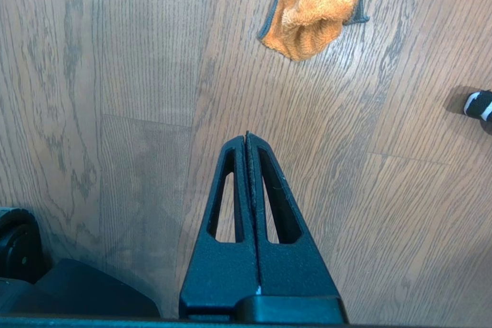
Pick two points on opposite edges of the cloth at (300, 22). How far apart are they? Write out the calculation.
Real size ≈ 11.0 cm
Opposite edges: (265, 22), (357, 22)
Apparent size = 357 - 265 = 92 px
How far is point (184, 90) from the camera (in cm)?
41.5
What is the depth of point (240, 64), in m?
0.400
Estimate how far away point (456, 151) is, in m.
0.422
